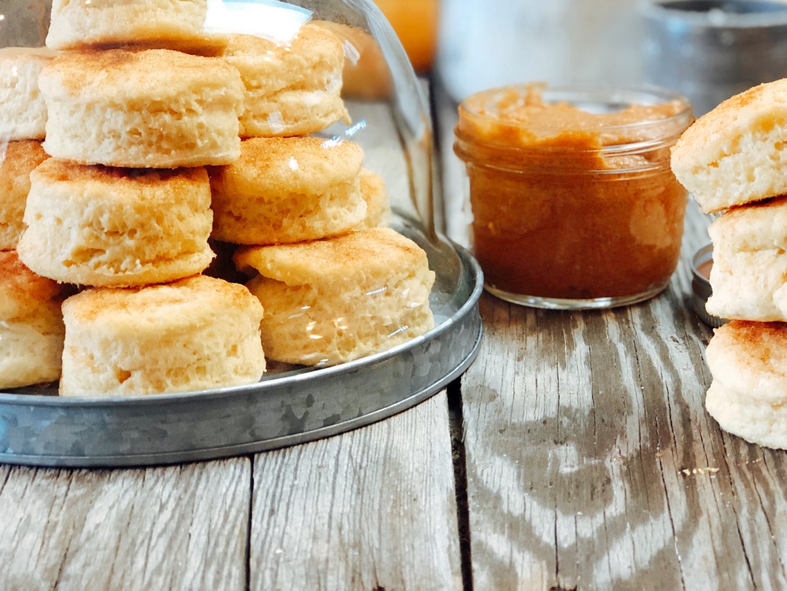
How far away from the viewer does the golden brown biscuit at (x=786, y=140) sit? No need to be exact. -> The depth is 17 inches.
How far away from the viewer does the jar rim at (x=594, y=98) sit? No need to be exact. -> The depth is 23 inches.
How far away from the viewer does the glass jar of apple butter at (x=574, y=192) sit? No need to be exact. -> The depth is 21 inches.
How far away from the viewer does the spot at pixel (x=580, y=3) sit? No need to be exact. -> The depth is 31 inches.
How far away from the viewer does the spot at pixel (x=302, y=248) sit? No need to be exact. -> The depth is 19 inches.
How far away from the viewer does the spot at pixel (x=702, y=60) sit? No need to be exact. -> The depth is 29 inches.
